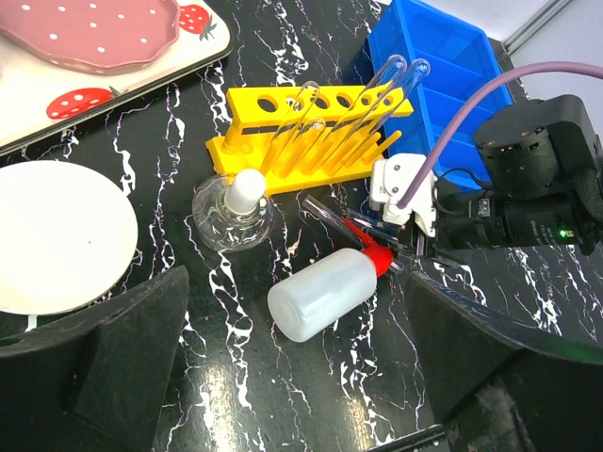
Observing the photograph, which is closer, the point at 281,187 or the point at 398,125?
the point at 281,187

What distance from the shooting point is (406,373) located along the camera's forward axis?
15.98 inches

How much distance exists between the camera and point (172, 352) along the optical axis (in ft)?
0.423

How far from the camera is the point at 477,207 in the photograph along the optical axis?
1.072 ft

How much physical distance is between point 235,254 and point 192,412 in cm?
14.9

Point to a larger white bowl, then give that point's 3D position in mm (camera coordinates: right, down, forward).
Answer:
(57, 235), at (-207, 5, 306)

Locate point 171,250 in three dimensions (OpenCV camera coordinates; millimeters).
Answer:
(-126, 20, 353)

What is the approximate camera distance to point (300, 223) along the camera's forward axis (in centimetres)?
42.6

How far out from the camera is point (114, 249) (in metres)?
0.306

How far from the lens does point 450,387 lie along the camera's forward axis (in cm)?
10.4

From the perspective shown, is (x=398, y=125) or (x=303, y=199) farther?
(x=398, y=125)

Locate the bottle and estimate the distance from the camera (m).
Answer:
(325, 292), 0.342 m

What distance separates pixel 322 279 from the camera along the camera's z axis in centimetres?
34.8

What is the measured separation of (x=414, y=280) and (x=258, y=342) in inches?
9.69

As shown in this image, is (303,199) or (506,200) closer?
(506,200)

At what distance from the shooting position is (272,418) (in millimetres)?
331

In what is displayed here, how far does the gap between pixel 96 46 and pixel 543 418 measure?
0.479 m

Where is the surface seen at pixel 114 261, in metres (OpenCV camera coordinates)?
(-0.152, 0.026, 0.295)

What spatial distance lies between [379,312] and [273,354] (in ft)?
0.449
